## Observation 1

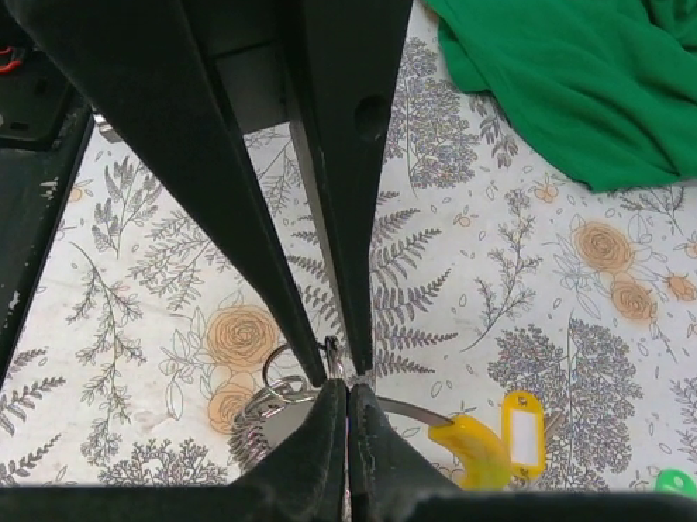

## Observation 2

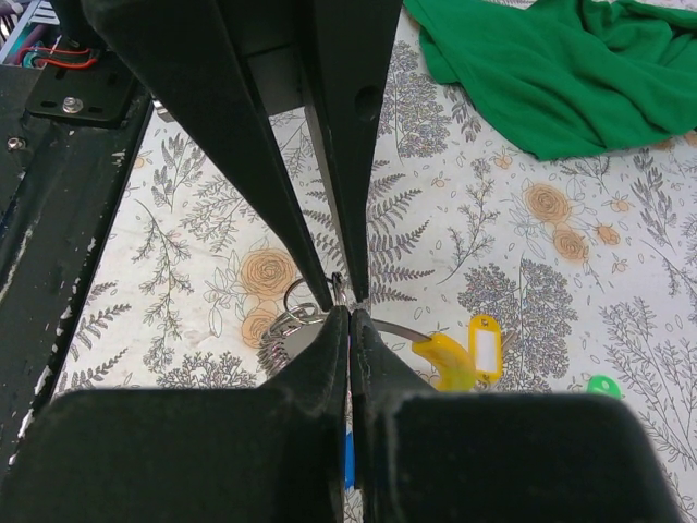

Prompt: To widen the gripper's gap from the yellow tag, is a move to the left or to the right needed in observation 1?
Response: Left

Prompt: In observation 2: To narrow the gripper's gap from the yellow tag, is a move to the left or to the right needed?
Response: Right

